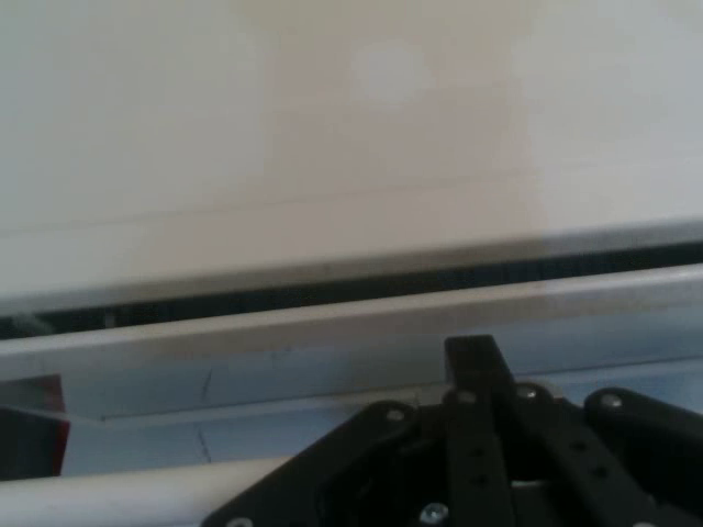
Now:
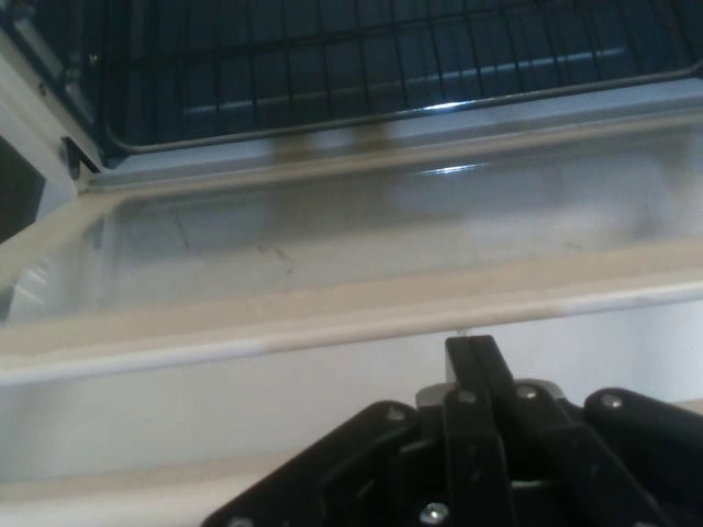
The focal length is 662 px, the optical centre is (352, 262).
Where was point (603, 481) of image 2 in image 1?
on the gripper
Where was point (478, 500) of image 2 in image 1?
on the gripper
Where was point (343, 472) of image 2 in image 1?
on the gripper
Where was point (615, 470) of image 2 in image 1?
on the gripper
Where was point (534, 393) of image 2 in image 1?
on the gripper
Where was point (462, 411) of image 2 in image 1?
on the gripper
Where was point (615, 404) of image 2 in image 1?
on the gripper
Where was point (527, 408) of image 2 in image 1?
on the gripper
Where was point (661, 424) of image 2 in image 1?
on the gripper
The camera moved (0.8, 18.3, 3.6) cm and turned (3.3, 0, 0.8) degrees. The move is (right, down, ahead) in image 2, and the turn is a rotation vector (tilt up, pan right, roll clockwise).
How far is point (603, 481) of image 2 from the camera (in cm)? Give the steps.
Match in image 1: it moves with the camera, so can't triangulate
Depth by eye ≈ 10.0 cm
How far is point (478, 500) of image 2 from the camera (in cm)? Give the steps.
Match in image 1: it moves with the camera, so can't triangulate
Depth by eye ≈ 9.9 cm
